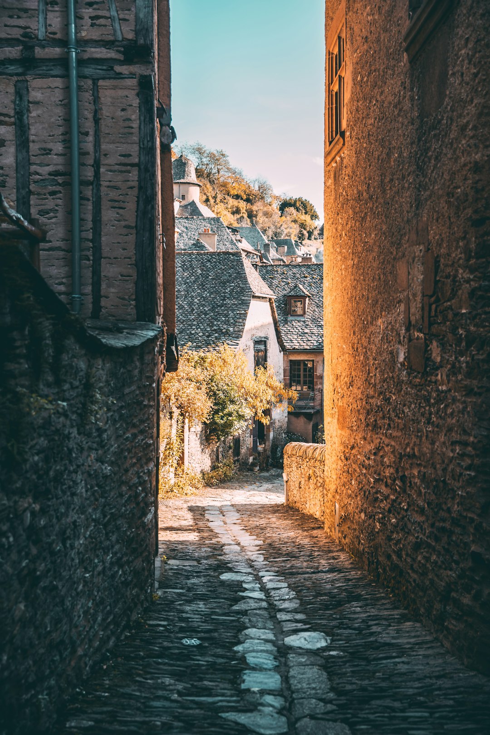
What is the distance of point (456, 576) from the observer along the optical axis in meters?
4.16

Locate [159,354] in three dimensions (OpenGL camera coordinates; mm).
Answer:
(-1041, 157, -7789)

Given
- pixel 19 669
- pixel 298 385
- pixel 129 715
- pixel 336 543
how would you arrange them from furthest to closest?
pixel 298 385 → pixel 336 543 → pixel 129 715 → pixel 19 669

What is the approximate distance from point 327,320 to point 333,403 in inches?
48.0

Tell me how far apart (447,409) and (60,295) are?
4.07 meters

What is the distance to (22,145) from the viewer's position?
6605 millimetres

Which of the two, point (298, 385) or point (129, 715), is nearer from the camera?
point (129, 715)

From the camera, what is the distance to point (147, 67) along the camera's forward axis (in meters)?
6.61

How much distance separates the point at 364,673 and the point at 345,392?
13.5 ft

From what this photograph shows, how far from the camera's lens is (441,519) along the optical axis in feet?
14.6

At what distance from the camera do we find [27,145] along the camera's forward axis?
21.7 feet

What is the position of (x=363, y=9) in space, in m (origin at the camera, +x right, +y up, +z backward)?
(1.26, 3.79, -6.82)

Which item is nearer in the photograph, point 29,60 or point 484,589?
point 484,589

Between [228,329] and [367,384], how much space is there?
16537 millimetres

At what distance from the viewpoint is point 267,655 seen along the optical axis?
450 cm

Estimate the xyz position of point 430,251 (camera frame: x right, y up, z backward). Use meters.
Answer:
(1.35, 0.84, -4.67)

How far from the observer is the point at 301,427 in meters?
29.3

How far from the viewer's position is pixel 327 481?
29.9ft

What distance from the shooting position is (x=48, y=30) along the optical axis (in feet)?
21.6

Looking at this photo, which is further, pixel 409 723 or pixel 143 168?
pixel 143 168

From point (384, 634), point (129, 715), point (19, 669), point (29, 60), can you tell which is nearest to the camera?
point (19, 669)

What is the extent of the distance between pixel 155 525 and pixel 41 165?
3916mm

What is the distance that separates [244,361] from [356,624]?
15858 millimetres
